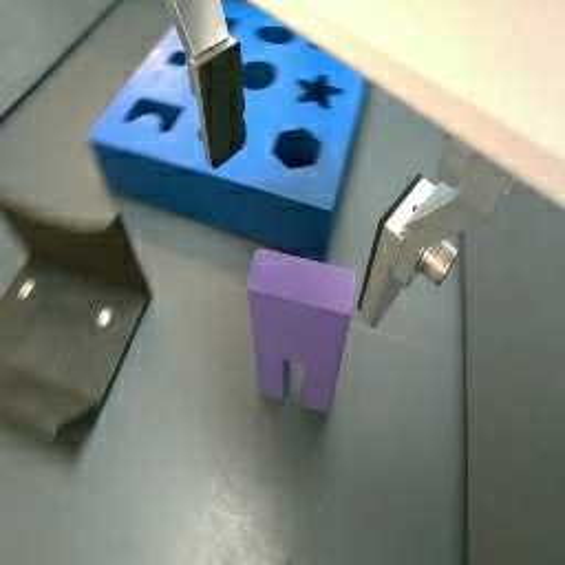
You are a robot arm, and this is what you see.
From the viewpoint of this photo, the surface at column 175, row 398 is 25 centimeters away.
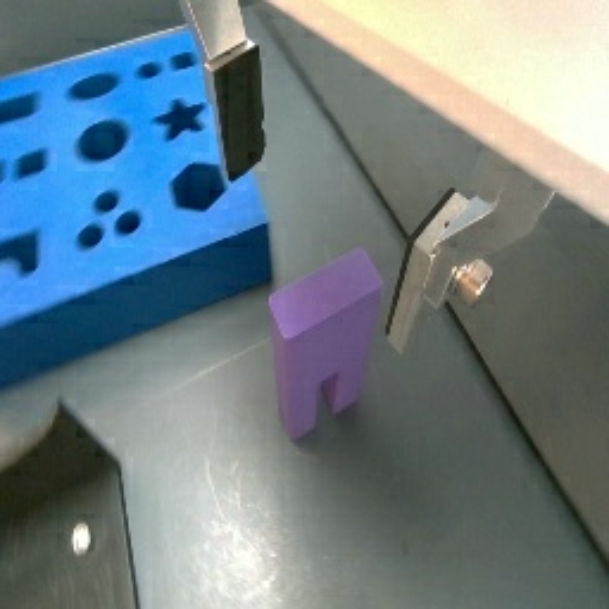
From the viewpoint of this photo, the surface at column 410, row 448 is 24 centimeters away.
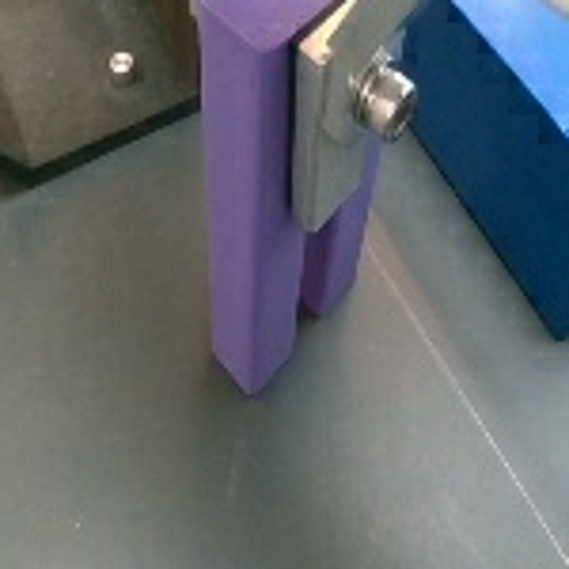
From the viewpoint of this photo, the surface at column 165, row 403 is 18 centimeters away.
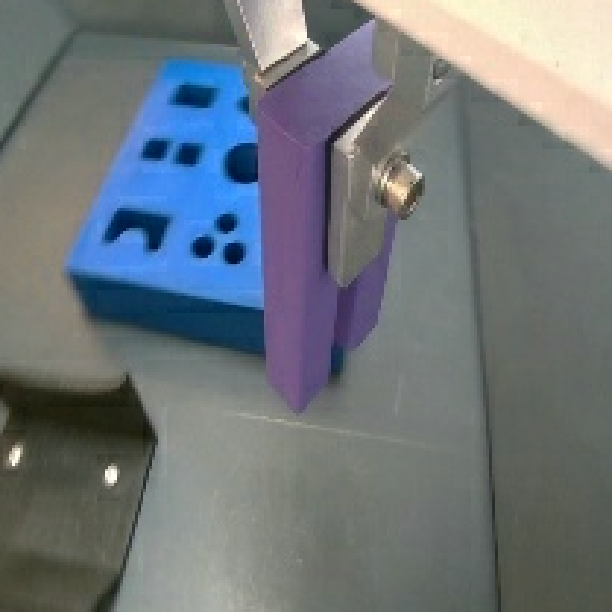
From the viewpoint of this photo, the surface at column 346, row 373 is 38 centimeters away.
